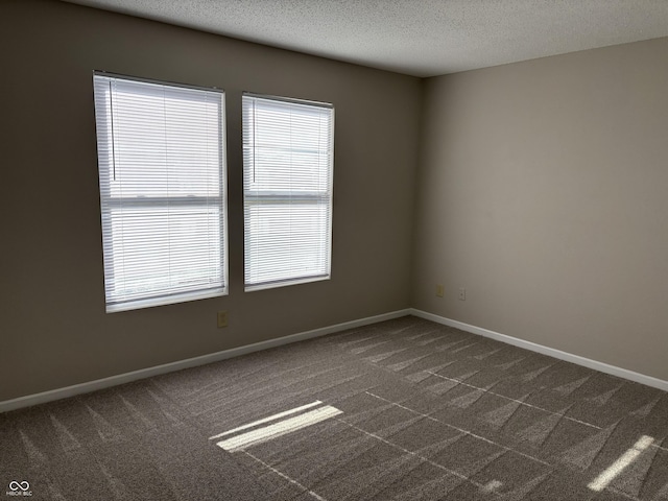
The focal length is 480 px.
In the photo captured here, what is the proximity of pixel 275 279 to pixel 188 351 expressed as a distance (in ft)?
2.90

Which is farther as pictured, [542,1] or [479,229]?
[479,229]

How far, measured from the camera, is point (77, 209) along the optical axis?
9.57 feet

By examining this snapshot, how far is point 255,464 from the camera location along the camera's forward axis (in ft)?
7.68

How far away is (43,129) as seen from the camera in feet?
9.04

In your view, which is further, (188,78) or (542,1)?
(188,78)

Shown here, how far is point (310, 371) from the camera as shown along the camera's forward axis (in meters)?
3.48

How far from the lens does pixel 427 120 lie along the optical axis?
15.4 feet

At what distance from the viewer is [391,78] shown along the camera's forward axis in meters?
4.43

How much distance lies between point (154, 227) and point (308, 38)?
168 centimetres

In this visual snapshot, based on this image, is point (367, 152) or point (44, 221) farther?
point (367, 152)

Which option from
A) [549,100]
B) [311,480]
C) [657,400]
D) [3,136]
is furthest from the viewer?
[549,100]

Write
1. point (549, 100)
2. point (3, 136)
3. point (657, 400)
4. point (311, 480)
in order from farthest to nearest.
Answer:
point (549, 100) > point (657, 400) > point (3, 136) > point (311, 480)

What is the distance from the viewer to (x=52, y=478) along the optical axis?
2.20 meters

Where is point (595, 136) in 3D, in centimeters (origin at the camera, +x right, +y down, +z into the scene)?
(192, -84, 350)

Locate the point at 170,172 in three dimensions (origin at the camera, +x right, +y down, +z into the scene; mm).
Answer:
(-1123, -534, 3283)

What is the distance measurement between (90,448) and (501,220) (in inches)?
136

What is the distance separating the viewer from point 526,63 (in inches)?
151

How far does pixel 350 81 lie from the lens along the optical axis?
413cm

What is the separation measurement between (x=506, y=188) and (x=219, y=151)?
2403mm

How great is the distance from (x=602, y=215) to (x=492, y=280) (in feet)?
3.54

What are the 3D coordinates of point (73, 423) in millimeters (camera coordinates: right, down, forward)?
(-1463, 970, 2684)

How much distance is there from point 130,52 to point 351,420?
2636 millimetres
